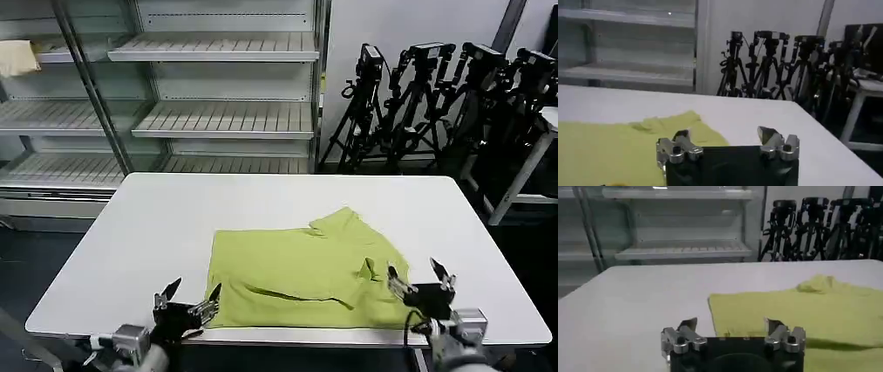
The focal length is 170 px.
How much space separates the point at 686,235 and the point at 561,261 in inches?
33.34

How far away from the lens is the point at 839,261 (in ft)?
2.494

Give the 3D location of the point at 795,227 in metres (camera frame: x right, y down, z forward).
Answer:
(0.577, -0.418, 1.284)

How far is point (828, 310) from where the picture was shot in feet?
1.281

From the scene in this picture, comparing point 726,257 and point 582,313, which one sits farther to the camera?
point 726,257

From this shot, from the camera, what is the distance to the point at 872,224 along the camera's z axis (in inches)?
52.62

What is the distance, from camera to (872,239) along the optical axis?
1324mm

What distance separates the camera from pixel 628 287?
50.2 cm

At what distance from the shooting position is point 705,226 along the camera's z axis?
1412 mm

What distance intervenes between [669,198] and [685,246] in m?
0.346

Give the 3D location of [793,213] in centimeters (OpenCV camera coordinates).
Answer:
(47.8, -45.2, 110.1)

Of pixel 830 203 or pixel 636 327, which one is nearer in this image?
pixel 636 327

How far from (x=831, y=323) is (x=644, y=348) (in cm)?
37.0

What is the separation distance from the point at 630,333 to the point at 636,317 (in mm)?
51

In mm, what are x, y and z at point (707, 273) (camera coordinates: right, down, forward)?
(-49, -27, 610)

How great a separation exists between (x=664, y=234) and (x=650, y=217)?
0.538 ft

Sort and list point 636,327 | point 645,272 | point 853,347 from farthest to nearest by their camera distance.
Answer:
point 645,272 → point 636,327 → point 853,347

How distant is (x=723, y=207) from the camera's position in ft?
4.497

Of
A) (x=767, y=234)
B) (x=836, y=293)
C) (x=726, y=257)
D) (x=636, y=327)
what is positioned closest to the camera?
(x=636, y=327)

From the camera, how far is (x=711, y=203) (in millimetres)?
1348

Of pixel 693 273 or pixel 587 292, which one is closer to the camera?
pixel 587 292

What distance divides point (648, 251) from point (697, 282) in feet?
2.427

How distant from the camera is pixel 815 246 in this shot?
1463mm
